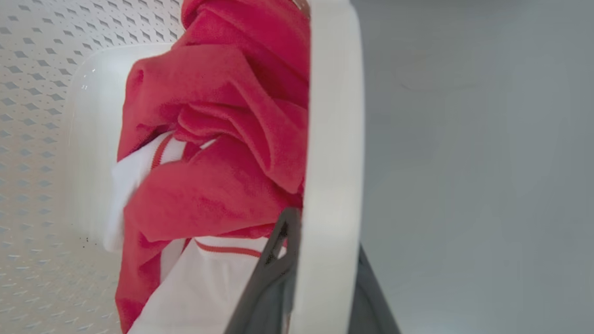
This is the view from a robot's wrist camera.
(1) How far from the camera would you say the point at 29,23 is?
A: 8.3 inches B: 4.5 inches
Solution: A
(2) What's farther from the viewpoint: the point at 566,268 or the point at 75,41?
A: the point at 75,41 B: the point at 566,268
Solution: A
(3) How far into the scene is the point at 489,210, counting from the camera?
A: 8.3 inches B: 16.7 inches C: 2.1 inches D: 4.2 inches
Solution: A
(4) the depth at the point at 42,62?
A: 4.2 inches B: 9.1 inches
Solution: B
